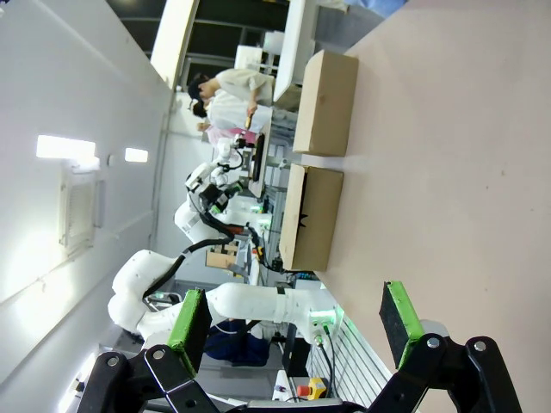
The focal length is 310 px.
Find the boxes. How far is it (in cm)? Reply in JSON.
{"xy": [311, 215], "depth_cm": 69.6}
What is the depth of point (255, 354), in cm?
277.3
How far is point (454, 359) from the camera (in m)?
0.09
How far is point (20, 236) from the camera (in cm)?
176.3
